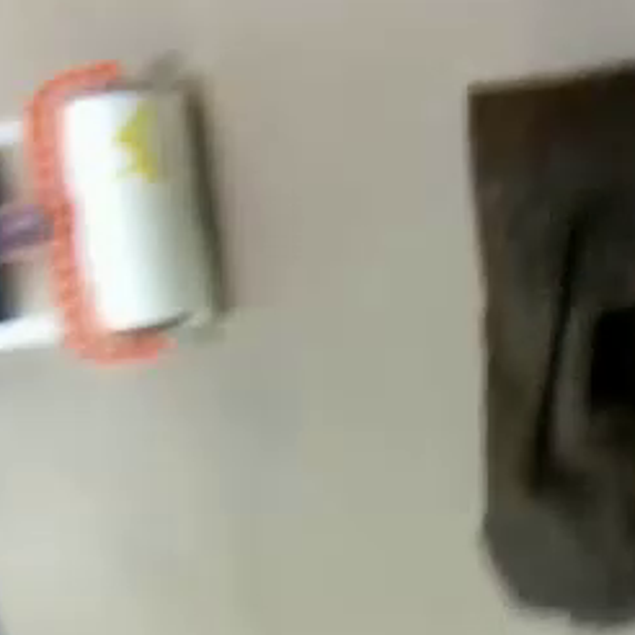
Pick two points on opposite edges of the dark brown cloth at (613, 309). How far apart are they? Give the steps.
Real size: about 16.6 cm
Endpoints: (604, 68), (626, 623)
Size in pixels = sqrt((626 - 604)^2 + (623 - 68)^2) = 555 px
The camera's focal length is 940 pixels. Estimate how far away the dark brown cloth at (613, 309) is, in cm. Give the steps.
Distance from the camera = focal length * real size / size in pixels = 940 * 16.6 / 555 = 28.1 cm
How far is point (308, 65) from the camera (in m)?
0.351
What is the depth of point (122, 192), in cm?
38.7
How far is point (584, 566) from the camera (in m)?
0.273
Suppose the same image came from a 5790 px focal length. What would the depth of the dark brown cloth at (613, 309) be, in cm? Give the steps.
Distance from the camera = focal length * real size / size in pixels = 5790 * 16.6 / 555 = 173.2 cm
